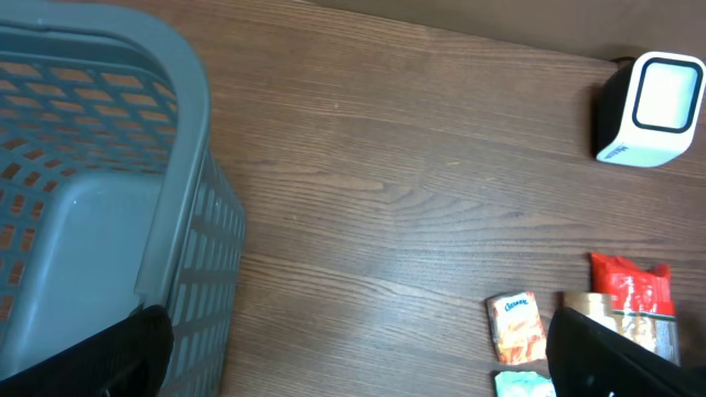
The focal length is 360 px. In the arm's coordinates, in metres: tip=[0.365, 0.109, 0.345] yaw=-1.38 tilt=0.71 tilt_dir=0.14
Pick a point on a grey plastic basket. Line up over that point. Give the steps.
Grey plastic basket: at (99, 165)
Spot straight below the gripper: (340, 301)
Error right in the picture ≈ -0.282 m
Error up in the picture ≈ 0.149 m
Picture right, in the arm's axes = (cos(yaw), sin(yaw)) = (cos(-1.38), sin(-1.38)) = (0.190, -0.982)
Picture up, in the arm's axes = (-sin(yaw), cos(yaw)) = (0.982, 0.190)
Move = error right · picture right + error up · picture up = -0.282 · (0.190, -0.982) + 0.149 · (0.982, 0.190) = (0.093, 0.305) m
Goal = tip + move = (0.365, 0.109) + (0.093, 0.305) = (0.458, 0.414) m
Distance to move = √(0.093² + 0.305²) = 0.319 m
Lined up before moving (within 0.02 m)? 0.319 ≥ 0.02, so no
